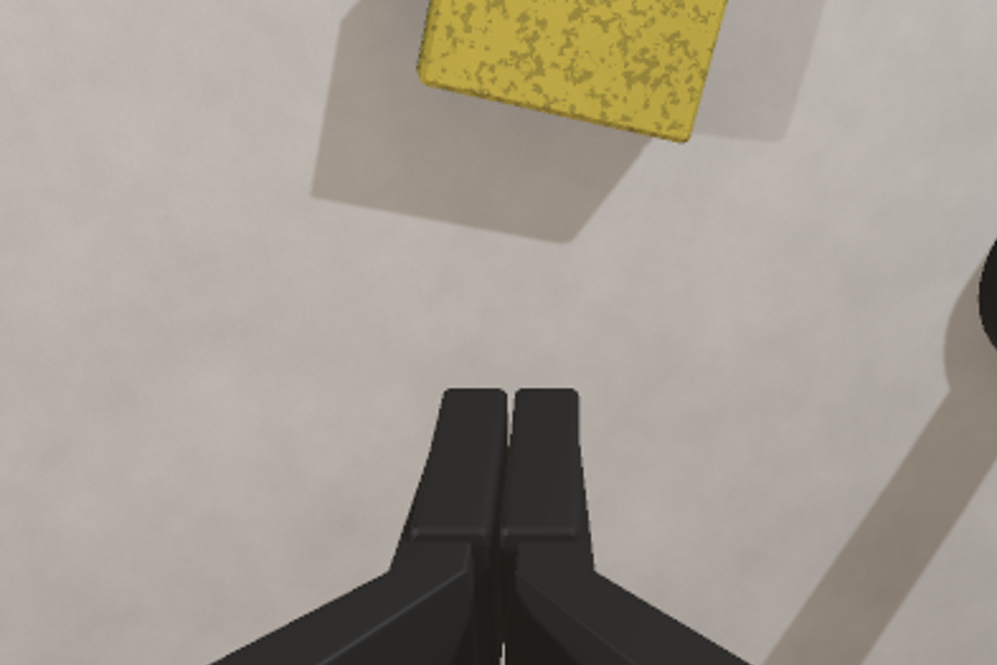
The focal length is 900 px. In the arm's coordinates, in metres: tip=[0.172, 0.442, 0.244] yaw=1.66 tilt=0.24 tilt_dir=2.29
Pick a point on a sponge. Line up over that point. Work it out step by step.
Sponge: pixel (572, 19)
Where the gripper would land: (432, 155)
Gap right in the picture ≈ 0.046 m
Gap up in the picture ≈ 0.050 m
Picture right, in the arm's axes = (cos(yaw), sin(yaw)) = (cos(1.66), sin(1.66)) = (-0.089, 0.996)
Picture up, in the arm's axes = (-sin(yaw), cos(yaw)) = (-0.996, -0.089)
Move = gap right * picture right + gap up * picture up = 0.046 * (-0.089, 0.996) + 0.050 * (-0.996, -0.089) = (-0.054, 0.041) m
New position = tip + move = (0.172, 0.442) + (-0.054, 0.041) = (0.118, 0.483) m
Distance to move = sqrt((-0.054)^2 + 0.041^2) = 0.068 m
Lined up to begin with (within 0.02 m)? 0.068 >= 0.02, so no
